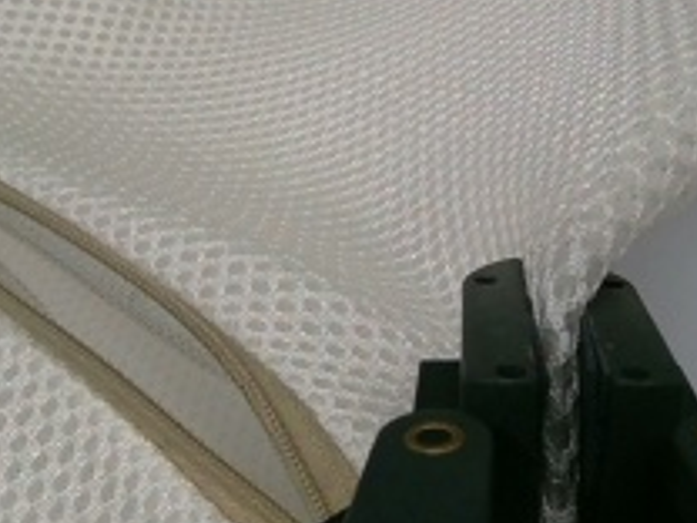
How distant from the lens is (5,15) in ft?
0.686

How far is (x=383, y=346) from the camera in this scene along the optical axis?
0.377ft

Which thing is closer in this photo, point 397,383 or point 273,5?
point 397,383

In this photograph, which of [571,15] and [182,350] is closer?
[182,350]

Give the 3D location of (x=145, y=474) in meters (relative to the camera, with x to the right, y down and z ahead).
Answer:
(-0.030, 0.033, 0.117)

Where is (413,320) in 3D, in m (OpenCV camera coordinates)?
(0.011, 0.010, 0.123)

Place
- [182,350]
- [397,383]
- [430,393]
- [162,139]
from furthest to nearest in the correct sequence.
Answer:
[162,139] > [182,350] > [397,383] > [430,393]

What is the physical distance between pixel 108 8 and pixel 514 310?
0.528ft

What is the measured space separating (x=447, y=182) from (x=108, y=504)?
9.3 cm

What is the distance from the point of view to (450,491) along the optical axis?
62 mm

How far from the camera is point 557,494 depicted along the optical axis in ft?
0.266

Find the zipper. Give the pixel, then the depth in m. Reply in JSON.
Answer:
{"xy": [108, 313], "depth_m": 0.150}

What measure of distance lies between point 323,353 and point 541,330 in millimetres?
38

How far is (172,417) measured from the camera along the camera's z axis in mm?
128

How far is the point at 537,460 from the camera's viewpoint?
0.246 ft

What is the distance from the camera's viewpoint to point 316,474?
0.102m

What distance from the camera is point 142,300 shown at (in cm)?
14.3

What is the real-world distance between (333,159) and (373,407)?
0.085 m
